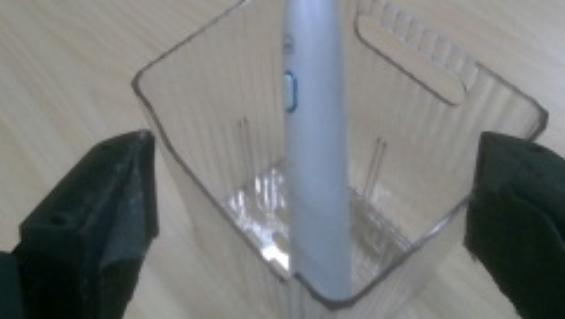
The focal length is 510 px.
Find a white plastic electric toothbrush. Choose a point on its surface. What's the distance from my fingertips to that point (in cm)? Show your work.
Where the fingertips would meet: at (306, 158), depth ≈ 11.2 cm
White plastic electric toothbrush: at (312, 48), depth ≈ 19.0 cm
Forward = object depth − fingertip depth = 19.0 − 11.2 = 7.8 cm
Right of the fingertips ≈ 0.9 cm
Down from the fingertips ≈ -3.7 cm
Straight-line distance = √(forward² + right² + down²) = √(7.8² + 0.9² + (-3.7)²) = 8.7 cm
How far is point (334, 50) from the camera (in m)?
0.193
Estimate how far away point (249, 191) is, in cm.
27.2
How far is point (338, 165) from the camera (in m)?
0.199
